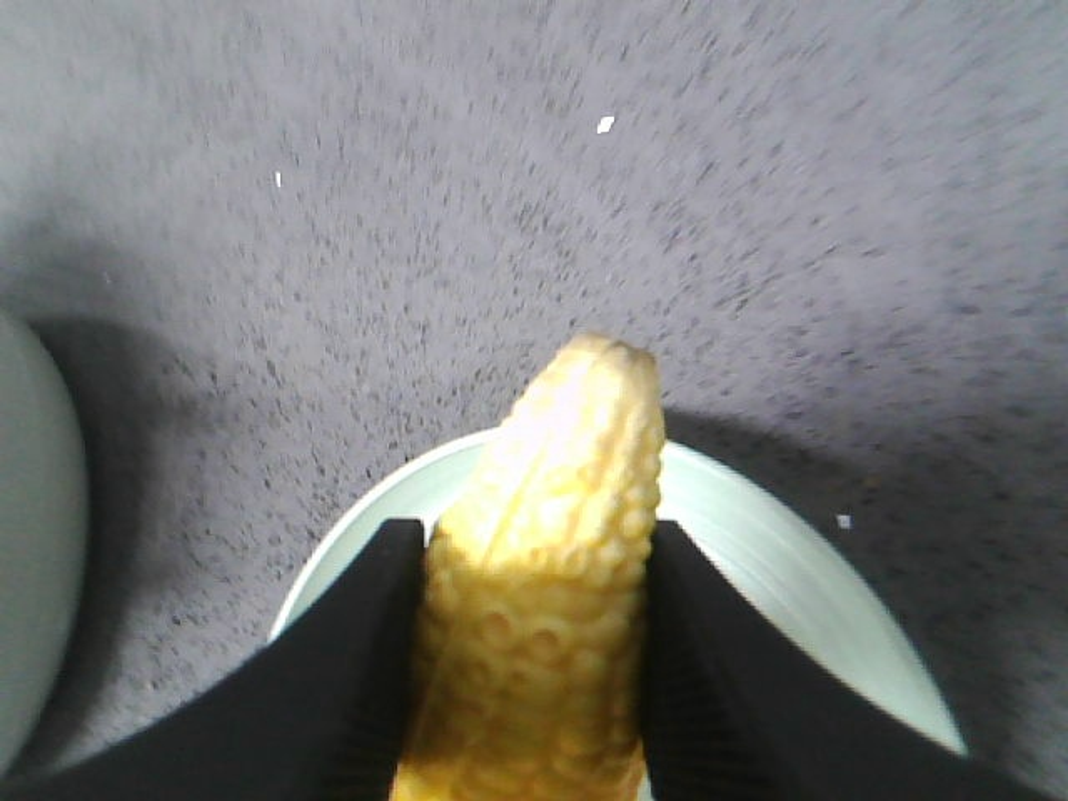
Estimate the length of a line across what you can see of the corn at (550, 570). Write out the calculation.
True size ≈ 2.7 cm
Opposite edges: (425, 563), (643, 576)
Size in pixels = √((643 - 425)² + (576 - 563)²) = 218 px
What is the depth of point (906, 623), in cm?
19.3
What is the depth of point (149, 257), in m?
0.363
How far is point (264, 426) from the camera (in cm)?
31.1
